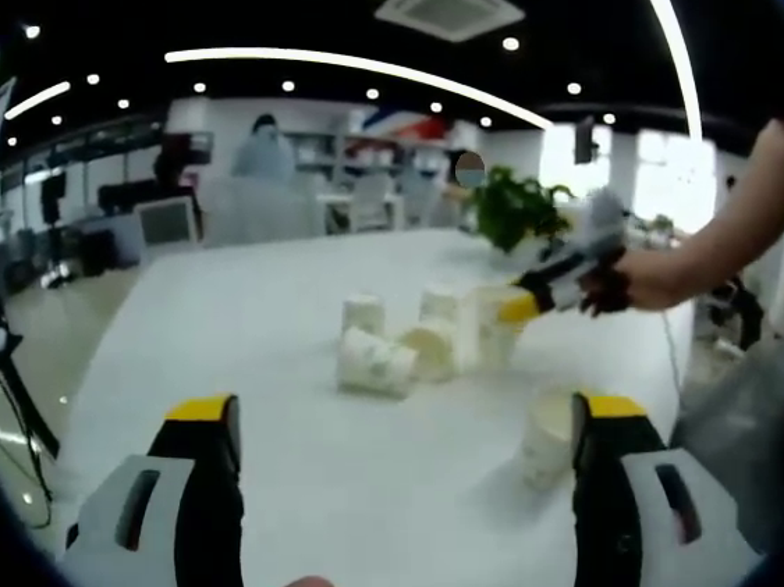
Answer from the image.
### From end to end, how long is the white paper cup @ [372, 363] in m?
0.088 metres

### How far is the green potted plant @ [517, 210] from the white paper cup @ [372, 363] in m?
0.594 metres

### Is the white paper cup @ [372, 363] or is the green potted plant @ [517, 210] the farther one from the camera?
the green potted plant

